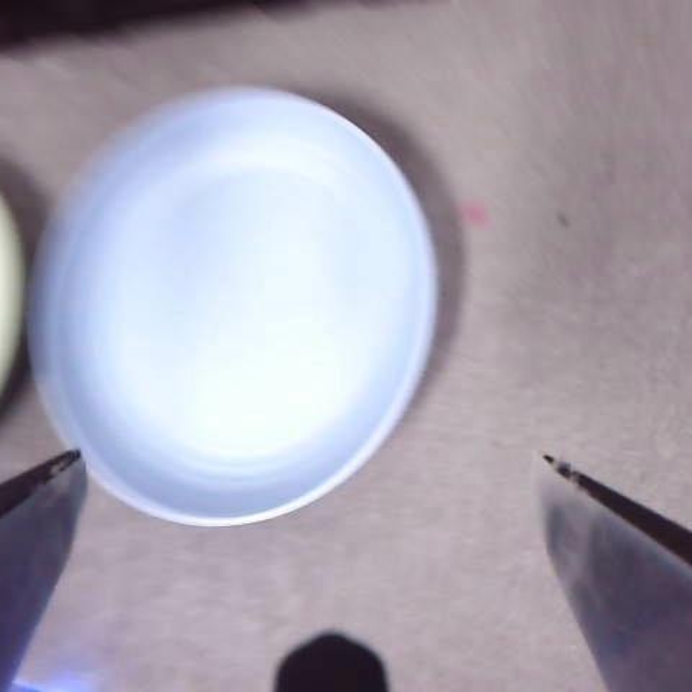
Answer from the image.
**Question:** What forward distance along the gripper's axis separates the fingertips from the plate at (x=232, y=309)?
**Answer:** 194 millimeters

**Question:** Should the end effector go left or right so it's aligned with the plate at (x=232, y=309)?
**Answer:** left

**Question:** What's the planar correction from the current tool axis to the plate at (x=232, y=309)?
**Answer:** 45 millimeters to the left, 29 millimeters down

